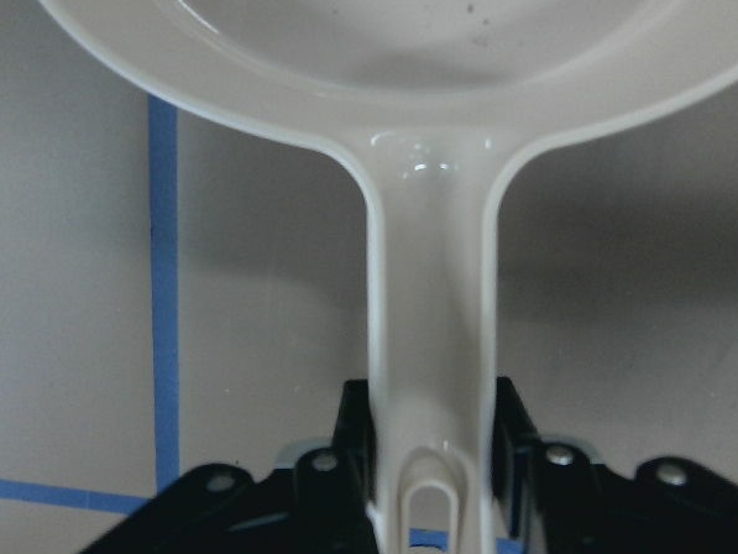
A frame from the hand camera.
> Does the spot at (x=696, y=210) fall at a range of less than 410 mm from the camera?
A. No B. Yes
B
> Work out how far the spot at (x=68, y=273) is from the camera's viewpoint.
A. 631 mm B. 369 mm C. 216 mm
C
> how far behind the spot at (x=462, y=203), depth-wise, is the spot at (x=357, y=194)?
A. 49 mm B. 29 mm
A
> Tell me the distance from the viewpoint to the spot at (x=197, y=324).
A. 219 mm B. 127 mm C. 376 mm D. 74 mm
A
> How far into the scene is the spot at (x=418, y=477), counting from the camera?
A. 146 mm B. 287 mm C. 74 mm
A
